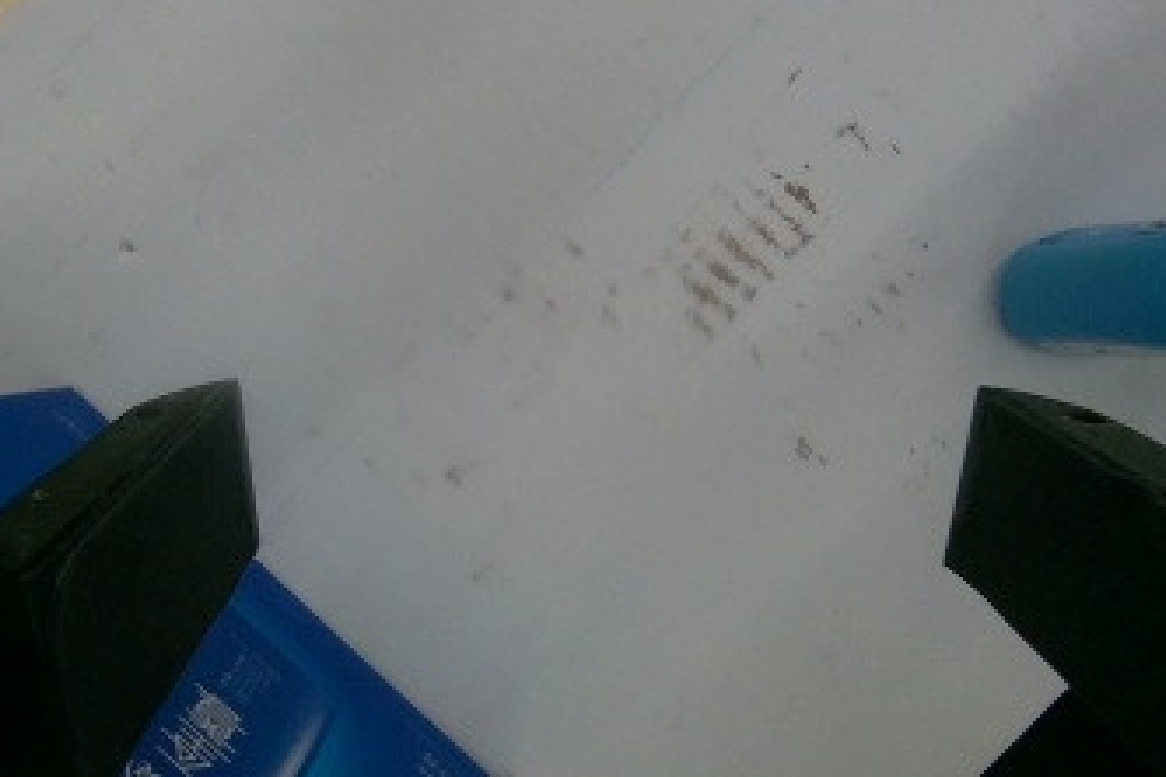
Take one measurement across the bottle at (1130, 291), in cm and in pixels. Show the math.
Physical size ≈ 4.2 cm
Edge pixels: (1130, 225), (1130, 344)
Size in pixels = 344 - 225 = 119 px
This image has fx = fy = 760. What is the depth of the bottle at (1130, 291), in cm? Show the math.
Depth = focal length * physical size / size in pixels = 760 * 4.2 / 119 = 26.8 cm
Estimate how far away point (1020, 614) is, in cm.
8.4
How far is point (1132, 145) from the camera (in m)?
0.31
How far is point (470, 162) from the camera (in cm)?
29.9
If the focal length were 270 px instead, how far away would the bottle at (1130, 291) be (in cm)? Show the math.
Depth = focal length * physical size / size in pixels = 270 * 4.2 / 119 = 9.5 cm
